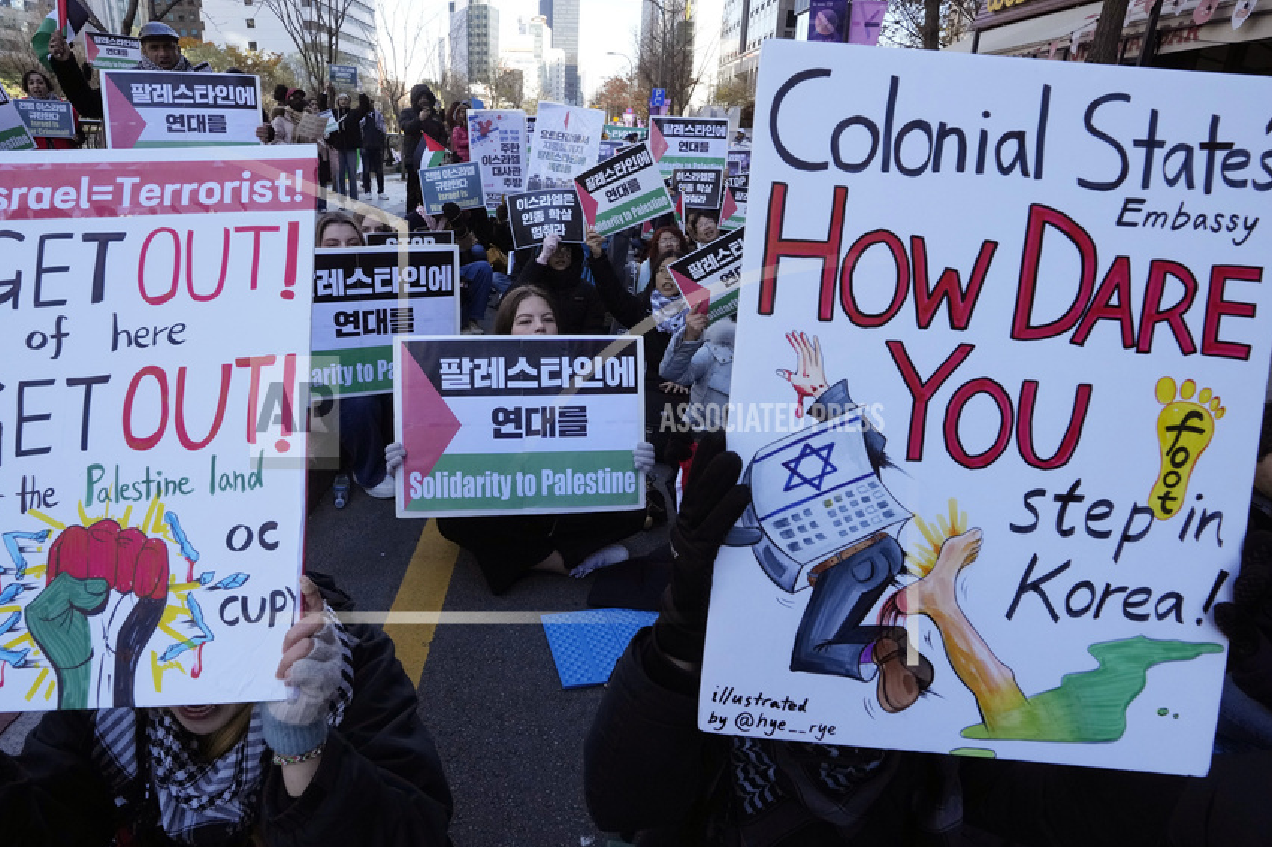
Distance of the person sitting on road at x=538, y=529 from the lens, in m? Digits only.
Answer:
2.222
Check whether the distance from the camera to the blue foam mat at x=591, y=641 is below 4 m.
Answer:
Yes
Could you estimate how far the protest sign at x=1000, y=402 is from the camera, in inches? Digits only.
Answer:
35.3
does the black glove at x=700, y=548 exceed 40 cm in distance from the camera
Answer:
Yes
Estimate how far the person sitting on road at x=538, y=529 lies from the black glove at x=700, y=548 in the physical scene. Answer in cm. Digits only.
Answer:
135.4
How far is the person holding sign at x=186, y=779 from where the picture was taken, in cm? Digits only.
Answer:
102.1
